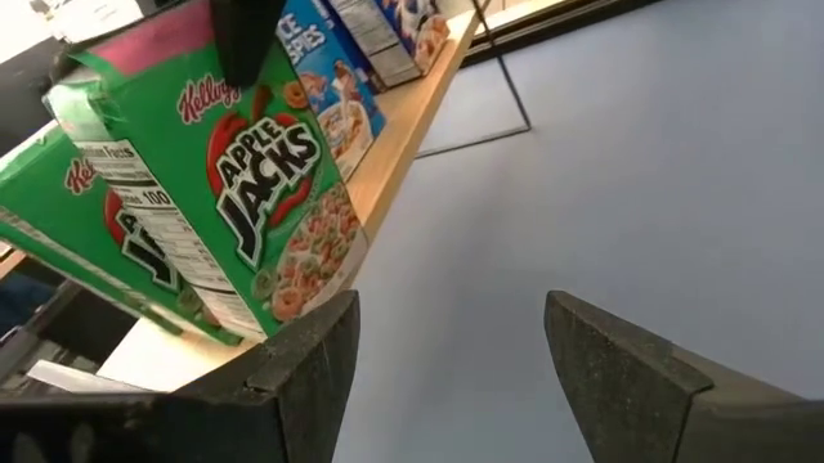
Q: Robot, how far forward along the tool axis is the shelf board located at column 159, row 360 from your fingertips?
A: Around 11.7 cm
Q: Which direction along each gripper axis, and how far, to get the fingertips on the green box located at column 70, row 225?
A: Left by 15.0 cm; up by 0.2 cm; forward by 6.2 cm
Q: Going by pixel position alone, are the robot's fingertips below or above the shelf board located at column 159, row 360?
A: Above
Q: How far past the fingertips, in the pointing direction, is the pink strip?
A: Around 5.2 cm
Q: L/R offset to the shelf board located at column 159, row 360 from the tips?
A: Left by 16.9 cm
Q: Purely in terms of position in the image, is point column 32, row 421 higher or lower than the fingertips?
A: Lower
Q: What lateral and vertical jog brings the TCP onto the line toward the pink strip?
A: Left by 8.8 cm; up by 7.2 cm
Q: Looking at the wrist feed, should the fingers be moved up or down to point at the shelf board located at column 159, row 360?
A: Down
